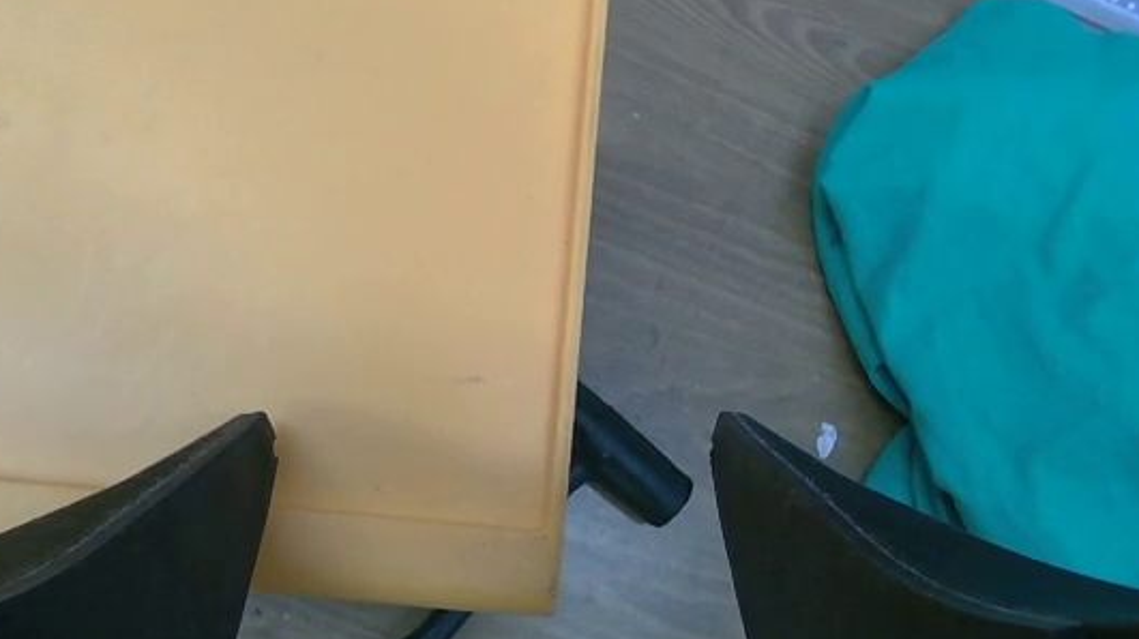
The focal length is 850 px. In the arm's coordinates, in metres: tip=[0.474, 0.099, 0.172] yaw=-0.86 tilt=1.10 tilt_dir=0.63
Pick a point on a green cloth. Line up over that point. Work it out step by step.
Green cloth: pixel (1011, 185)
Where the gripper would land: (478, 443)
Gap right in the image: about 0.193 m
Gap up in the image: about 0.096 m
Image right, in the arm's axes = (cos(yaw), sin(yaw)) = (cos(-0.86), sin(-0.86)) = (0.652, -0.758)
Image up, in the arm's axes = (-sin(yaw), cos(yaw)) = (0.758, 0.652)
Move = gap right * image right + gap up * image up = 0.193 * (0.652, -0.758) + 0.096 * (0.758, 0.652) = (0.199, -0.084) m
New position = tip + move = (0.474, 0.099) + (0.199, -0.084) = (0.673, 0.015) m
Length of the move = sqrt(0.199^2 + (-0.084)^2) = 0.216 m
Already lined up (within 0.02 m)? 0.216 >= 0.02, so no
